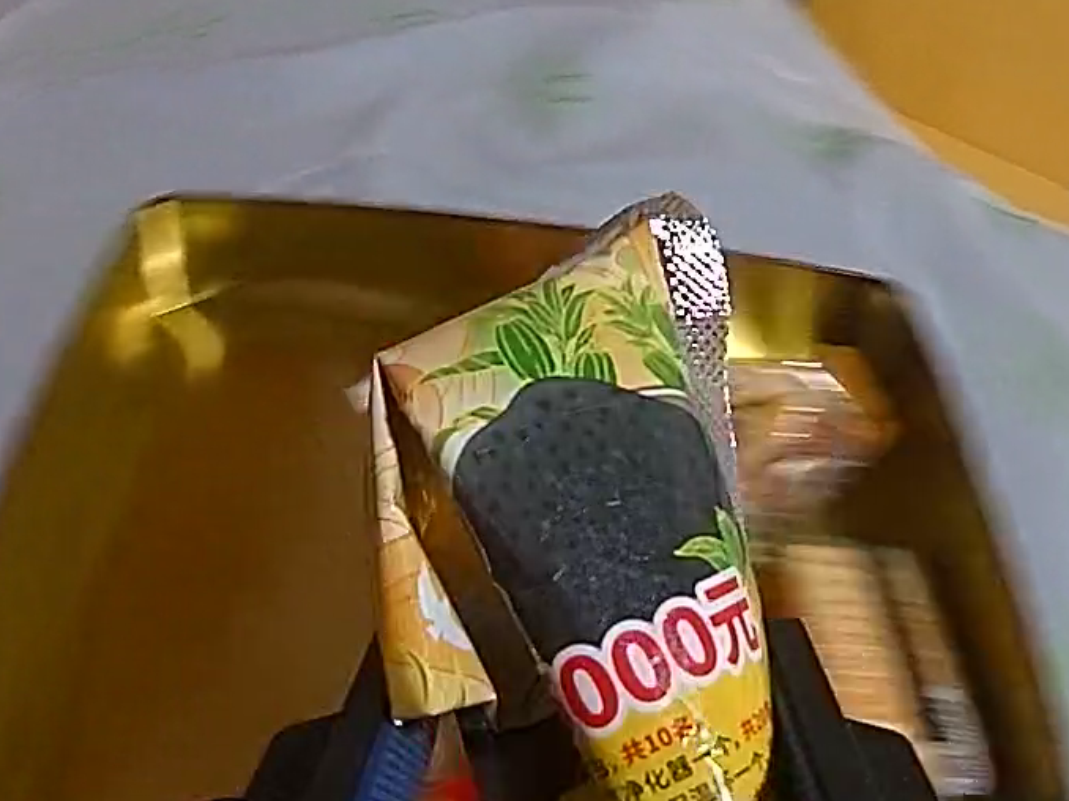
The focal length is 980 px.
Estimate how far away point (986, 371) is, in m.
0.406
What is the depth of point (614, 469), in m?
0.101
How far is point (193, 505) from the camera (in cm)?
28.3
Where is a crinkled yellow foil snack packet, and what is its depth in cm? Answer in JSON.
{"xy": [562, 579], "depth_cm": 9.4}
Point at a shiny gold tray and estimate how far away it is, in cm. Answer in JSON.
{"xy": [167, 593], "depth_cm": 26.1}
